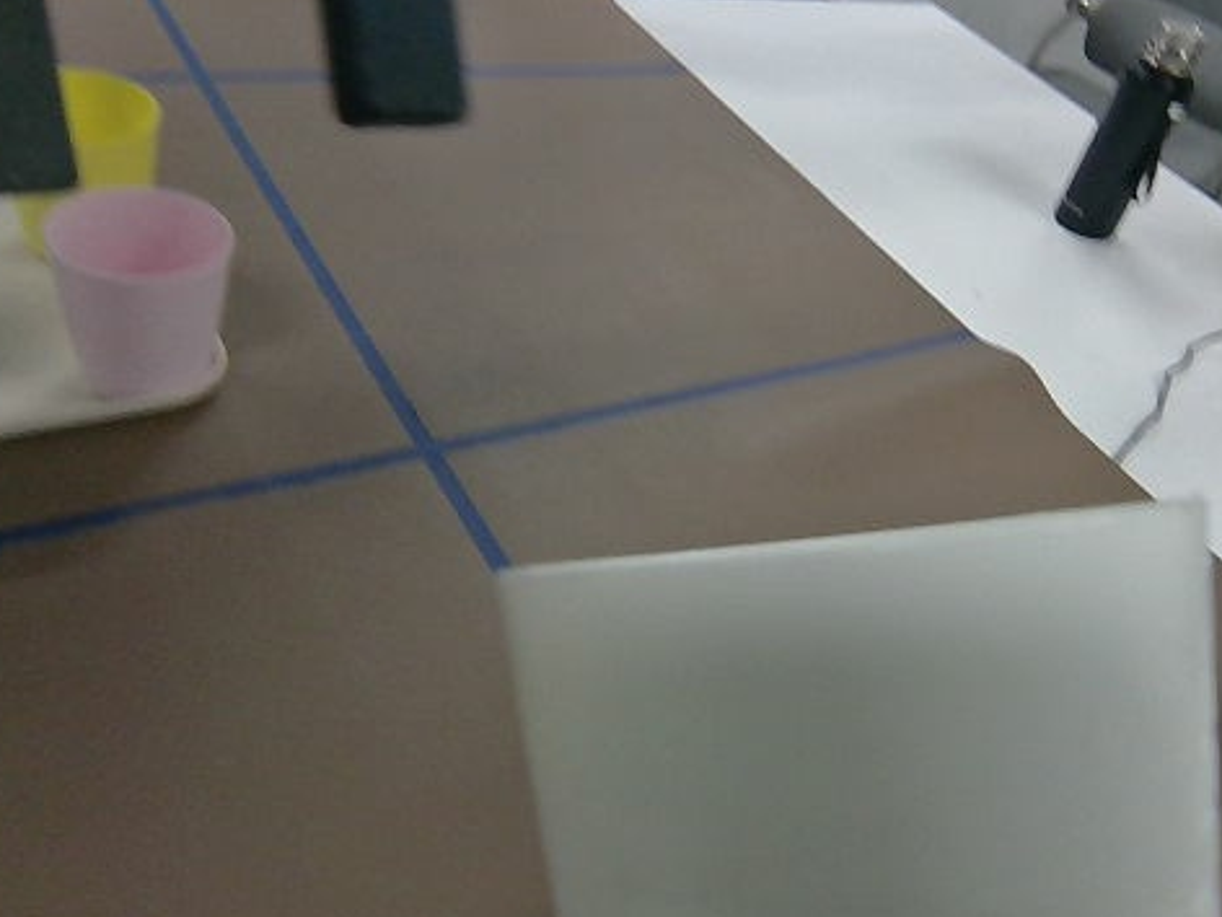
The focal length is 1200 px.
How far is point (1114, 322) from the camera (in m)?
1.145
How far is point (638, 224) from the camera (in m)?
0.831
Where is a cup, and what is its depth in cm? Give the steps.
Location: (135, 252)
Endpoints: (134, 189), (154, 393)
Apparent size = √((154 - 134)² + (393 - 189)²) = 205 px
Physical size ≈ 9.6 cm
Distance from the camera = focal length × physical size / apparent size = 1200 × 9.6 / 205 = 56.2 cm
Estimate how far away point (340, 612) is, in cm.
51.8
